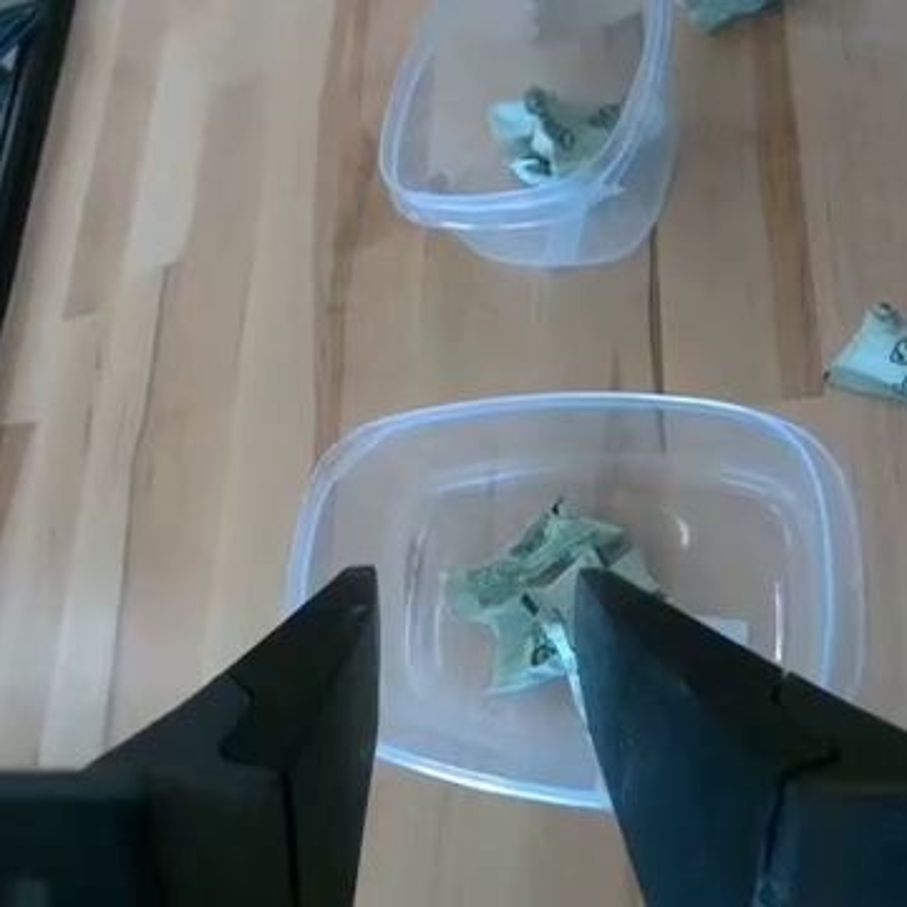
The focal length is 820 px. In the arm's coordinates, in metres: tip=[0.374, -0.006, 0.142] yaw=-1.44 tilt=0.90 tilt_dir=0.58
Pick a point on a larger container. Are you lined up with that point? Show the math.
Larger container: pixel (691, 469)
Going straight down, the gripper lands at: (686, 720)
Gap right in the picture ~ 0.012 m
Gap up in the picture ~ 0.068 m
Picture right, in the arm's axes = (cos(yaw), sin(yaw)) = (cos(-1.44), sin(-1.44)) = (0.130, -0.991)
Picture up, in the arm's axes = (-sin(yaw), cos(yaw)) = (0.991, 0.130)
Move = gap right * picture right + gap up * picture up = 0.012 * (0.130, -0.991) + 0.068 * (0.991, 0.130) = (0.069, -0.003) m
Target = tip + move = (0.374, -0.006) + (0.069, -0.003) = (0.443, -0.009) m
Length of the move = sqrt(0.069**2 + (-0.003)**2) = 0.069 m
Lined up (within 0.02 m)? 0.069 >= 0.02, so no
